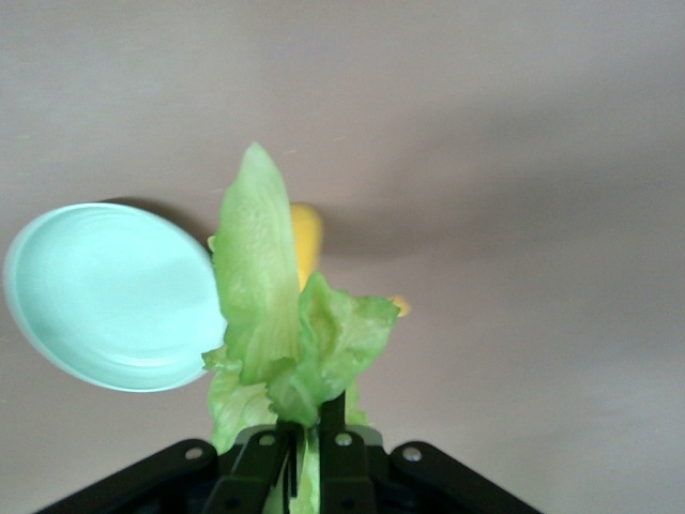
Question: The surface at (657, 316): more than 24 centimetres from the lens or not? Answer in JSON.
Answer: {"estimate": true}

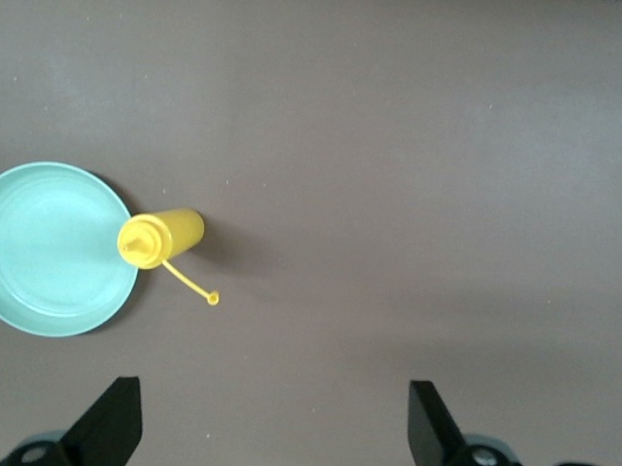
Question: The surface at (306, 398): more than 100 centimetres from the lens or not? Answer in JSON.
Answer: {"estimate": false}

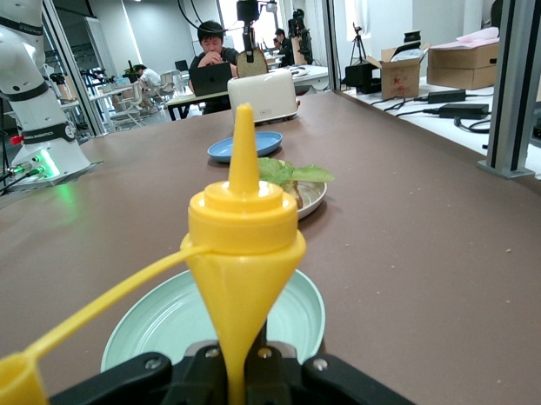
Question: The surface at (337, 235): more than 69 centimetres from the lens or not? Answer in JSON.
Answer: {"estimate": false}

